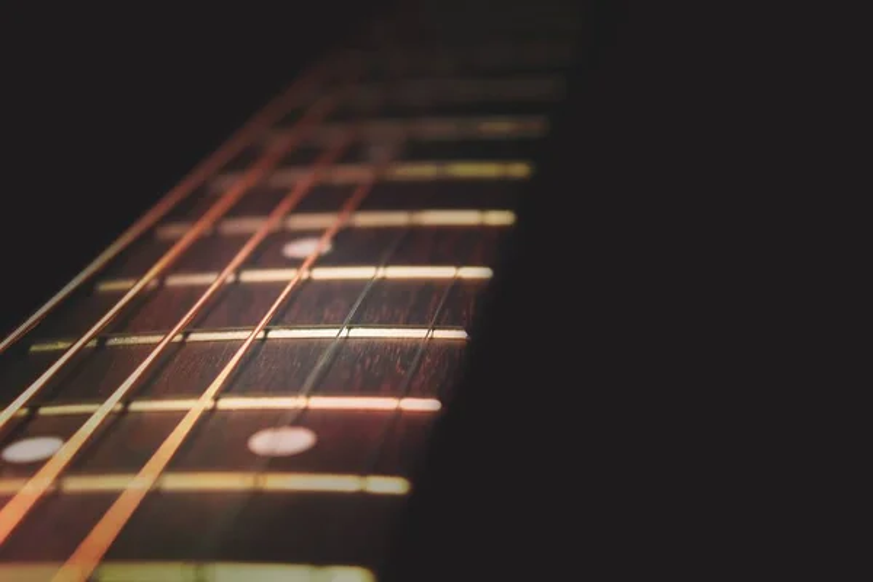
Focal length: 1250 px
From the viewpoint of this photo, the metal fret located at column 396, row 172 is 19 centimetres away.
From the viewpoint of this photo, the white fret marker dot located at column 281, row 441 is 13 centimetres away.
From the viewpoint of this photo, the spot at column 386, row 184 is 19 centimetres away.
